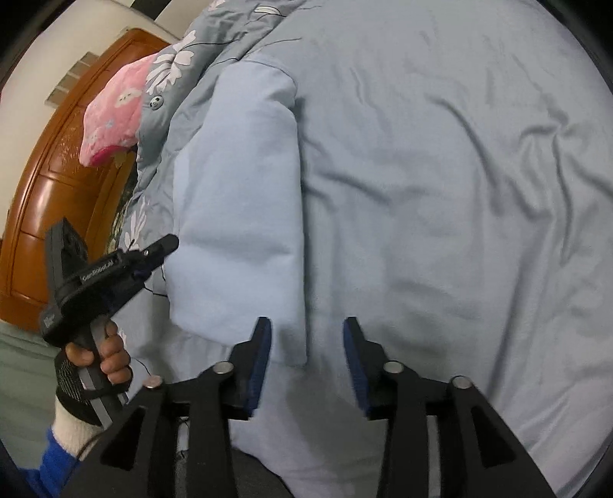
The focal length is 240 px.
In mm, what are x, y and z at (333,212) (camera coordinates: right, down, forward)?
(19, -33, 155)

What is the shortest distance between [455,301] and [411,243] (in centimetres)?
4.1

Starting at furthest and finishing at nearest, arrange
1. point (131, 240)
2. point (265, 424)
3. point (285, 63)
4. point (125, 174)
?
point (125, 174)
point (131, 240)
point (285, 63)
point (265, 424)

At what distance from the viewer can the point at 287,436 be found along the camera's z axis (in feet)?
0.46

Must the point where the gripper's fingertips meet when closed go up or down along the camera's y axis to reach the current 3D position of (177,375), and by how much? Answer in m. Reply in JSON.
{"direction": "down", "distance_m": 0.095}

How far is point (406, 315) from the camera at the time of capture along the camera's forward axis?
117 millimetres

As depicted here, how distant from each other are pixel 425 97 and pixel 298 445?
0.27m

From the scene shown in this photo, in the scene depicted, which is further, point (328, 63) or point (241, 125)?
point (328, 63)

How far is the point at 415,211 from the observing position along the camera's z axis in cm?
12.3

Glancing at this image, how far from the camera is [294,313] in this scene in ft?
0.48

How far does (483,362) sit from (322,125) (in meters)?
0.19

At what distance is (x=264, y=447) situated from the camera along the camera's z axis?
14.6cm

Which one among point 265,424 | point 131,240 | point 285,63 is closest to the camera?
point 265,424

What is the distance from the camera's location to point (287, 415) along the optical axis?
5.68 inches

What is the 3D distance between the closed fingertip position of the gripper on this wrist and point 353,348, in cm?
4.2

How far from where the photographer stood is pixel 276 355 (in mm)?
147

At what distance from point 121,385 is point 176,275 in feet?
0.49

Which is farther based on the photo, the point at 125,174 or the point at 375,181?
the point at 125,174

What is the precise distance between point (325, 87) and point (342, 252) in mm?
159

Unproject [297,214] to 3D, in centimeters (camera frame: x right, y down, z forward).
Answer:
(-0.5, -3.1, 15.3)

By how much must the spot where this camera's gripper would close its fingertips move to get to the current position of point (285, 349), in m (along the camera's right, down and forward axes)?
(-0.014, 0.020, 0.016)

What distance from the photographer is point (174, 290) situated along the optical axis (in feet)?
0.64

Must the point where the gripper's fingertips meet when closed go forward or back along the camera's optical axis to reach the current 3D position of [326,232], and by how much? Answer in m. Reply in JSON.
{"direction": "forward", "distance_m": 0.027}

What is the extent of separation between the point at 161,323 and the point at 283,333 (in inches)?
8.44

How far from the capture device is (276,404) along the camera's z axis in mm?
151

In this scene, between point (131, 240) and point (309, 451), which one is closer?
point (309, 451)

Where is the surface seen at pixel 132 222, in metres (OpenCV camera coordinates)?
(-0.436, -0.101, 0.476)
